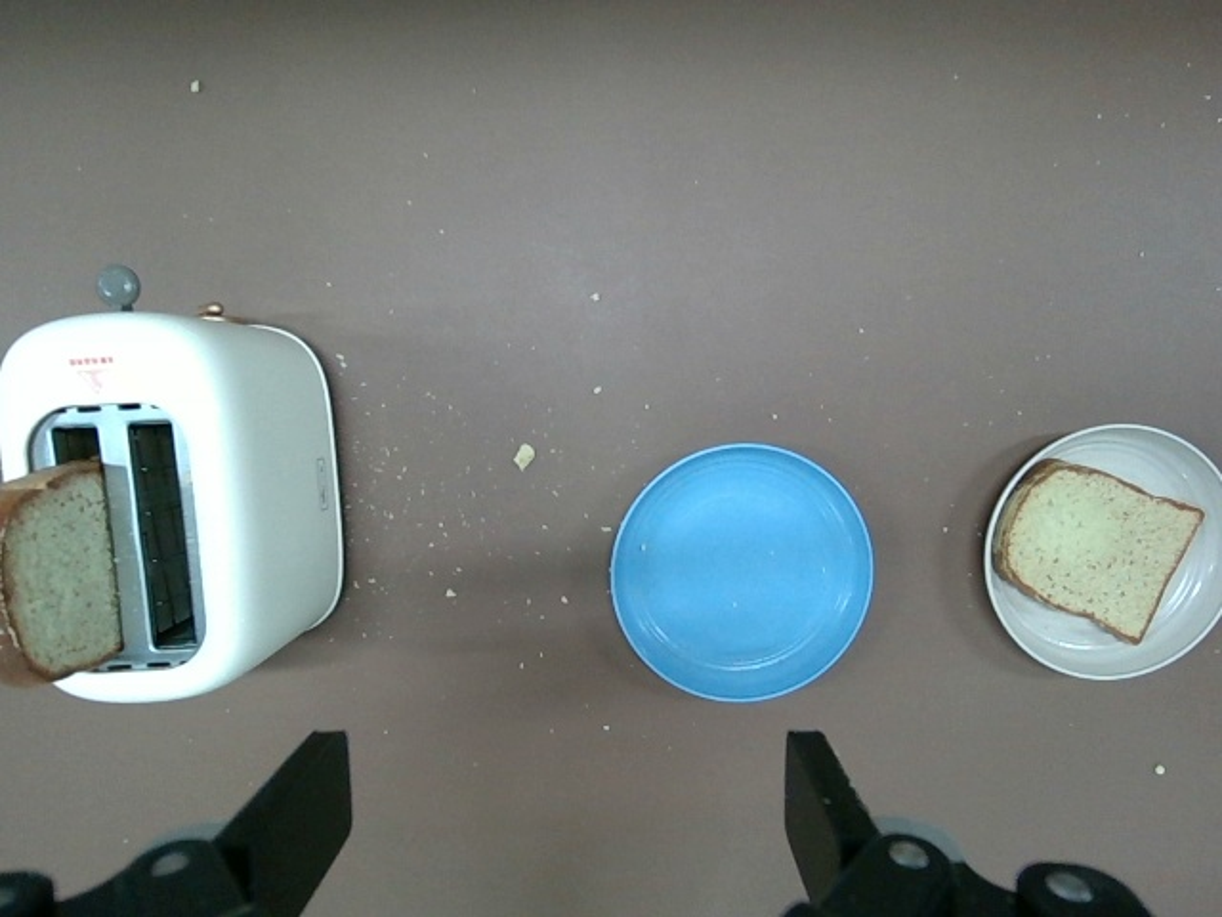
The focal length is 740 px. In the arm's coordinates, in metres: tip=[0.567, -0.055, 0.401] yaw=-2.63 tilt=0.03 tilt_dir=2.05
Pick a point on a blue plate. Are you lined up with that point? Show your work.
Blue plate: pixel (745, 554)
Spot straight below the gripper: (604, 483)
Error right in the picture ≈ 0.108 m
Error up in the picture ≈ -0.057 m
Picture right, in the arm's axes = (cos(yaw), sin(yaw)) = (cos(-2.63), sin(-2.63)) = (-0.872, -0.490)
Picture up, in the arm's axes = (-sin(yaw), cos(yaw)) = (0.490, -0.872)
Move = error right × picture right + error up × picture up = 0.108 × (-0.872, -0.490) + (-0.057) × (0.490, -0.872) = (-0.122, -0.003) m
Target = tip + move = (0.567, -0.055) + (-0.122, -0.003) = (0.445, -0.058) m
Length of the move = √((-0.122)² + (-0.003)²) = 0.122 m
Lined up (within 0.02 m)? 0.122 ≥ 0.02, so no
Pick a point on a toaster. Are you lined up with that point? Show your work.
Toaster: pixel (201, 411)
Spot straight below the gripper: (604, 483)
Error right in the picture ≈ -0.217 m
Error up in the picture ≈ 0.068 m
Picture right, in the arm's axes = (cos(yaw), sin(yaw)) = (cos(-2.63), sin(-2.63)) = (-0.872, -0.490)
Picture up, in the arm's axes = (-sin(yaw), cos(yaw)) = (0.490, -0.872)
Move = error right × picture right + error up × picture up = -0.217 × (-0.872, -0.490) + 0.068 × (0.490, -0.872) = (0.223, 0.047) m
Target = tip + move = (0.567, -0.055) + (0.223, 0.047) = (0.790, -0.008) m
Length of the move = √(0.223² + 0.047²) = 0.228 m
Lined up (within 0.02 m)? 0.228 ≥ 0.02, so no
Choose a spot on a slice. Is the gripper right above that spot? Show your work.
Slice: pixel (62, 629)
Spot straight below the gripper: (604, 483)
Error right in the picture ≈ -0.272 m
Error up in the picture ≈ -0.040 m
Picture right, in the arm's axes = (cos(yaw), sin(yaw)) = (cos(-2.63), sin(-2.63)) = (-0.872, -0.490)
Picture up, in the arm's axes = (-sin(yaw), cos(yaw)) = (0.490, -0.872)
Move = error right × picture right + error up × picture up = -0.272 × (-0.872, -0.490) + (-0.040) × (0.490, -0.872) = (0.218, 0.168) m
Target = tip + move = (0.567, -0.055) + (0.218, 0.168) = (0.785, 0.113) m
Length of the move = √(0.218² + 0.168²) = 0.275 m
Lined up (within 0.02 m)? 0.275 ≥ 0.02, so no
